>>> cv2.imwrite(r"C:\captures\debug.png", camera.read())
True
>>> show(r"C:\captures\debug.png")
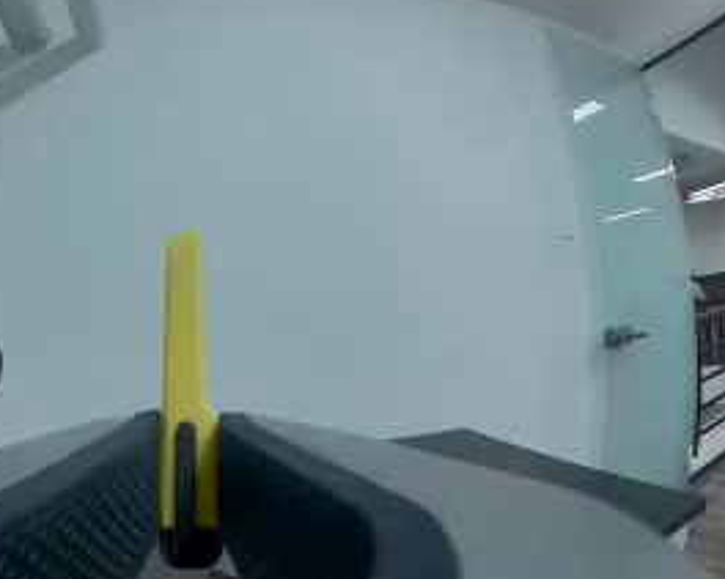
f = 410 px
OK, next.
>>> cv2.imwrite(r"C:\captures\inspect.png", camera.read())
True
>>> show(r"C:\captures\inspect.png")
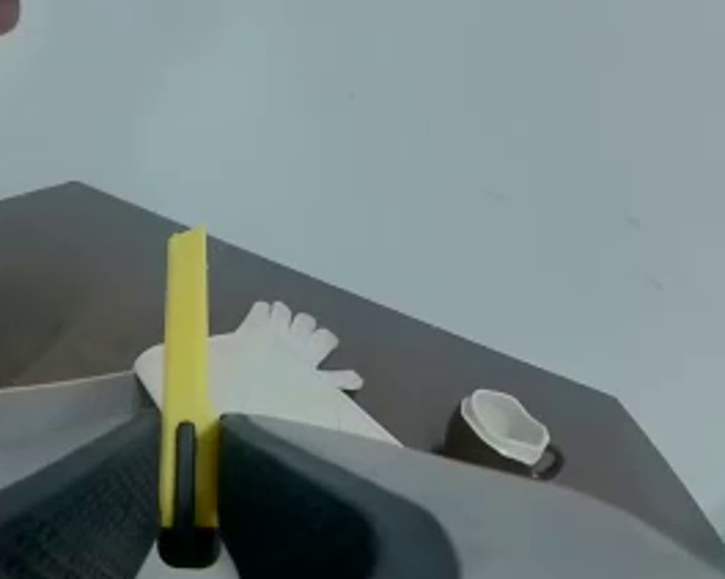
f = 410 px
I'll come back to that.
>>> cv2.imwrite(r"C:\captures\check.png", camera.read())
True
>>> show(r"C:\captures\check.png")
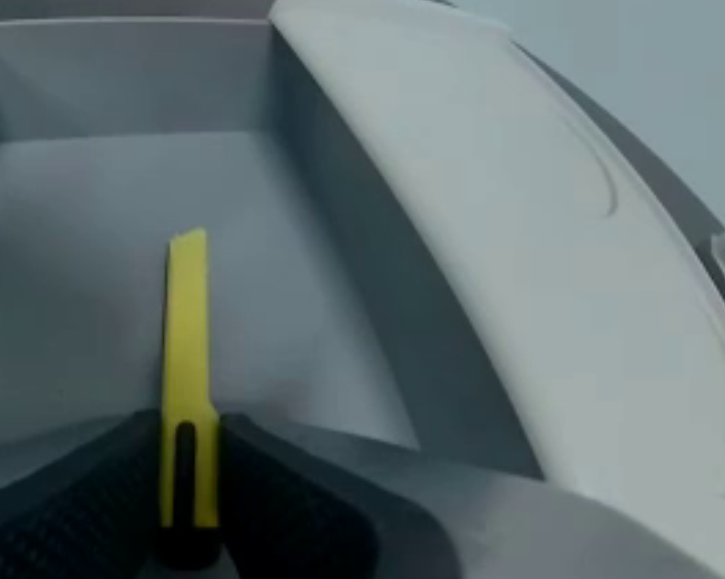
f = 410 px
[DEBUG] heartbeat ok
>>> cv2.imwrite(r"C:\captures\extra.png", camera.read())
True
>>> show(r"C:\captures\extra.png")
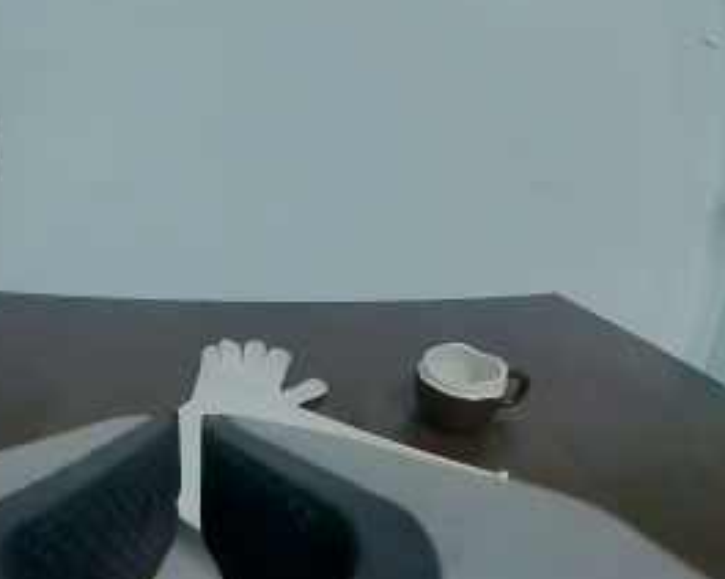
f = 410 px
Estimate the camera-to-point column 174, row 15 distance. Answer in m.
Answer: It's roughly 0.56m from the lens.
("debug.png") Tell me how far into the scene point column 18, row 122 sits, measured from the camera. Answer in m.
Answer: Roughly 0.89m.
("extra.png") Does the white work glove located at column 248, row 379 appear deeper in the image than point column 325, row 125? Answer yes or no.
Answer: No
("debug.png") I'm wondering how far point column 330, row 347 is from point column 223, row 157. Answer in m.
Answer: Straight line: 0.69m.
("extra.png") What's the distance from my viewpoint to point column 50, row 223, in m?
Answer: Point column 50, row 223 sits about 0.61m away.
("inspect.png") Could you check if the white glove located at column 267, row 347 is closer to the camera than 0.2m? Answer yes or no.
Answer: No
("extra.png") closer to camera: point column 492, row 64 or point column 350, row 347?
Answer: Point column 350, row 347 sits closer.
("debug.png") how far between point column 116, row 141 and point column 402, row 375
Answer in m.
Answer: I'd say 1.20m.
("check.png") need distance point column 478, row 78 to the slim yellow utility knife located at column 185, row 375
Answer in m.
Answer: My estimate is 0.16m.
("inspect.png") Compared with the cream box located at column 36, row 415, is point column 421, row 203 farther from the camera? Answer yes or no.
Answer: Yes
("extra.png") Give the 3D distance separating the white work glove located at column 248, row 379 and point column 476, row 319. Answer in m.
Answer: It's about 0.48m.
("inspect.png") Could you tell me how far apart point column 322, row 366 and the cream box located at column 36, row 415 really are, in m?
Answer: That's roughly 0.36m.
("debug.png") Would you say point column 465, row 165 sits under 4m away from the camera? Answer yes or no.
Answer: Yes
